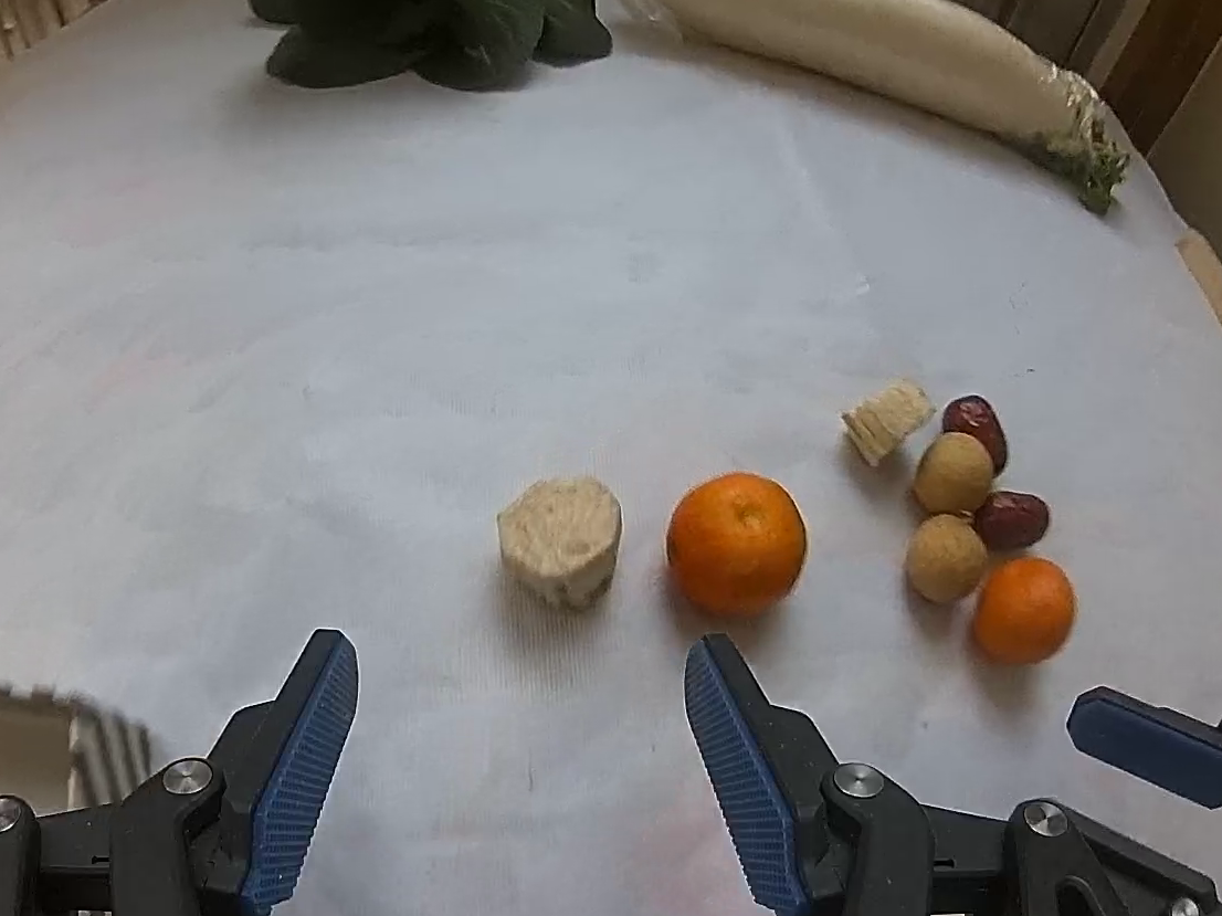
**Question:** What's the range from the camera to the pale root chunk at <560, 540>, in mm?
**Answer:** ~146 millimeters

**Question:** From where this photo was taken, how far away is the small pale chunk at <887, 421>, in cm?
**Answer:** ~16.9 centimeters

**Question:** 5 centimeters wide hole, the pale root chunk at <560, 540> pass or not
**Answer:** yes

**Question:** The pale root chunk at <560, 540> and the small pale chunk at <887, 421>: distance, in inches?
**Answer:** ~4.0 inches

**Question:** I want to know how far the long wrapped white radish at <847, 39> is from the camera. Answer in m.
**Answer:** ~0.258 meters

